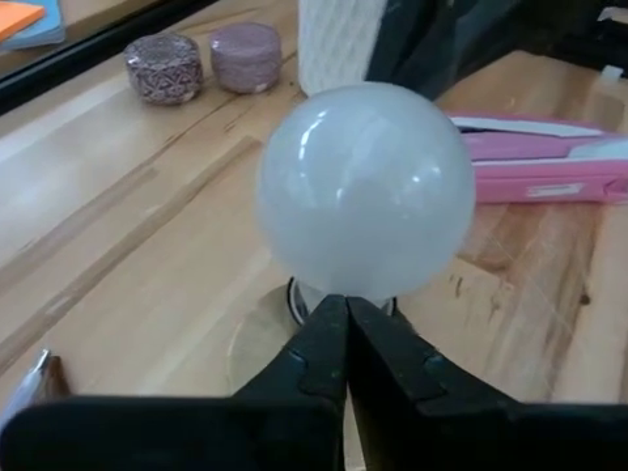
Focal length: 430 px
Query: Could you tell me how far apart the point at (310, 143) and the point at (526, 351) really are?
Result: 0.189 metres
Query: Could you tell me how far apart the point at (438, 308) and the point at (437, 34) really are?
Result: 0.157 metres
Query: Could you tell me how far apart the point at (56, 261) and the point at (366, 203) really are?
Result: 0.223 metres
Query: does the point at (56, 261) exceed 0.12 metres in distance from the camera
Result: Yes
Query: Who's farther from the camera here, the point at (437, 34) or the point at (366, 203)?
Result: The point at (437, 34)
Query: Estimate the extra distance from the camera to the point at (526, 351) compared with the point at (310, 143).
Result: 0.124 metres
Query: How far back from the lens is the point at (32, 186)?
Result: 0.287 metres
